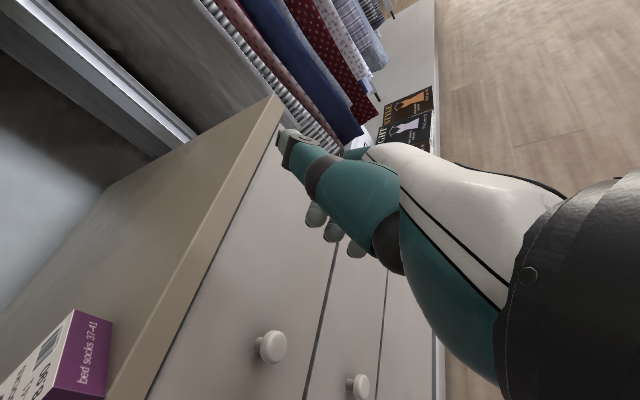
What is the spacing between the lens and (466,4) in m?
1.735

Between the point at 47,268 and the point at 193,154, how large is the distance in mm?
360

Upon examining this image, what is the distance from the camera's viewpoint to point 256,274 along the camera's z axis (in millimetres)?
299

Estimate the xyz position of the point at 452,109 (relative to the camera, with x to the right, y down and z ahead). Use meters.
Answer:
(0.563, -0.384, 1.244)

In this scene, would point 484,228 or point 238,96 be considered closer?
point 484,228

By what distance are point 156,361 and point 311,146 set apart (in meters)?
0.190

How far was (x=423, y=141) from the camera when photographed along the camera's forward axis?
105.3 cm

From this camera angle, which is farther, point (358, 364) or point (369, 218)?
point (358, 364)

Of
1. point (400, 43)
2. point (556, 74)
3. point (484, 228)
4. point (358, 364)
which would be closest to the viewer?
point (484, 228)

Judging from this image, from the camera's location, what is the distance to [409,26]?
5.906 feet

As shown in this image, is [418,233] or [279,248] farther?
[279,248]

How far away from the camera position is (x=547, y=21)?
1.238 metres

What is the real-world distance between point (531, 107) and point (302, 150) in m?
1.189

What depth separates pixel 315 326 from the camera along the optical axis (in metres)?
0.357

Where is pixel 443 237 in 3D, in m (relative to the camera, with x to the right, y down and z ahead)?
(0.028, 0.009, 0.067)

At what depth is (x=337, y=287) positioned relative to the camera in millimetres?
410

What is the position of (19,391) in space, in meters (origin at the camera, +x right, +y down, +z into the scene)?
(-0.188, 0.120, 0.184)

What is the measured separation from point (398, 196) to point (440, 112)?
4.404 ft

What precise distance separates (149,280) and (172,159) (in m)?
0.273

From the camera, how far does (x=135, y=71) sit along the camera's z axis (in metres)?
0.478

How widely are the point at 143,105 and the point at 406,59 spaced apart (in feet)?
4.744

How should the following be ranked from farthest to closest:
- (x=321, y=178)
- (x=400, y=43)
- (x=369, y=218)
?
(x=400, y=43) > (x=321, y=178) > (x=369, y=218)

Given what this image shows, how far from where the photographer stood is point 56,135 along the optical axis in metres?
0.616
